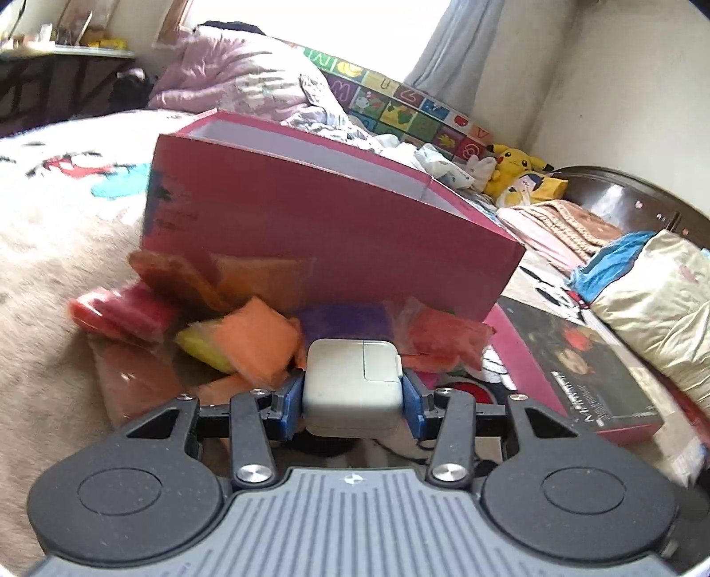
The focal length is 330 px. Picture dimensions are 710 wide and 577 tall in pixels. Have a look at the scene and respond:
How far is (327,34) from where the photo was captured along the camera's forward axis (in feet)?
4.389

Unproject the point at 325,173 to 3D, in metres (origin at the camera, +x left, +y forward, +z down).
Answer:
(0.015, 0.178, -0.068)

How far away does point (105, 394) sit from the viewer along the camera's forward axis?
11.5 cm

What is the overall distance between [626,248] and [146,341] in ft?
3.667

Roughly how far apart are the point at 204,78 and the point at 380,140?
846 mm

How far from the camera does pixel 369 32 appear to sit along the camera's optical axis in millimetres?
1353

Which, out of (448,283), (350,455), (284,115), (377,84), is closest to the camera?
(350,455)

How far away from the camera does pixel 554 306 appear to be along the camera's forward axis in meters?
0.557

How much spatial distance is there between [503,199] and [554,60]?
4.064 ft

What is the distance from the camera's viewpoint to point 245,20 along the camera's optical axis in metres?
1.206

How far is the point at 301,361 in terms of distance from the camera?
0.612 ft

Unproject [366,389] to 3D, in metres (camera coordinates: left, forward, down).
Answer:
(-0.006, 0.130, 0.038)

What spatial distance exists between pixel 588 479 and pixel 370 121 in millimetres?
1865

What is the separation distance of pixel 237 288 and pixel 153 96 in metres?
1.294

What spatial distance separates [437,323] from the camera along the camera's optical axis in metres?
0.219

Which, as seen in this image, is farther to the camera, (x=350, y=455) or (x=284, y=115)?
(x=284, y=115)

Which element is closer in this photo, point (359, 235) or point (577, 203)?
point (359, 235)

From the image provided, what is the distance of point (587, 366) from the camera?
30.7 centimetres

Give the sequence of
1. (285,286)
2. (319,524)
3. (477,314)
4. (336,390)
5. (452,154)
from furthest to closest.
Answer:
(452,154)
(477,314)
(285,286)
(336,390)
(319,524)

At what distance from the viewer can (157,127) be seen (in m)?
0.610

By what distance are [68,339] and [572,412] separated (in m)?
0.351

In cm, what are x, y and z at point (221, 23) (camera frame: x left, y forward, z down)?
(55.5, 96.8, -115.4)

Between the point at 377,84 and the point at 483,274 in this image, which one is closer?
the point at 483,274
